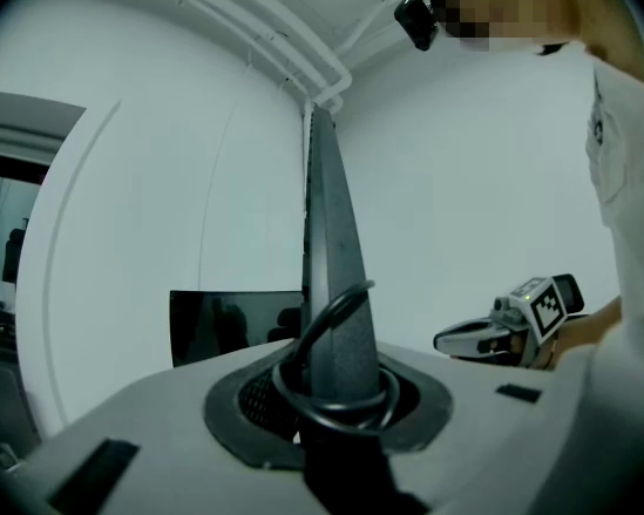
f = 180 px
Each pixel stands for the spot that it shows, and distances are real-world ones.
Kindly provide the distance between the spot at pixel <380, 184> and the spot at pixel <392, 122>.
About 0.558 m apart.

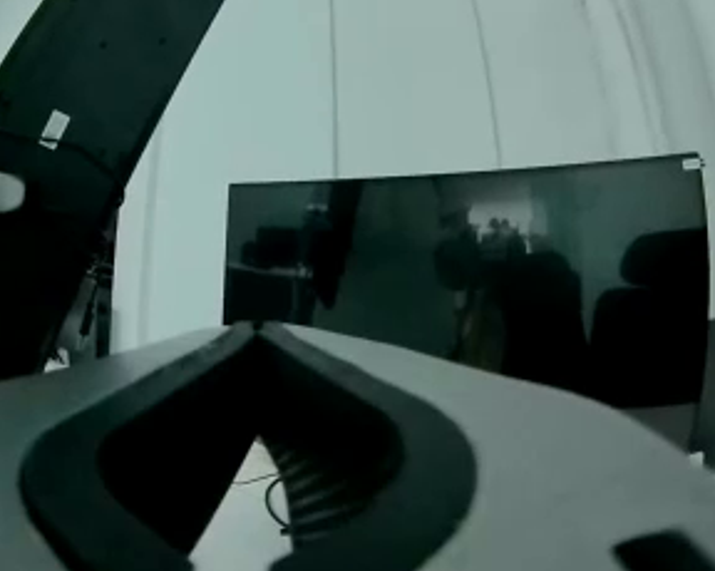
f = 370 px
Kindly provide the distance between the spot at pixel <400, 78> and the keyboard located at <68, 137>.
About 0.640 m apart.

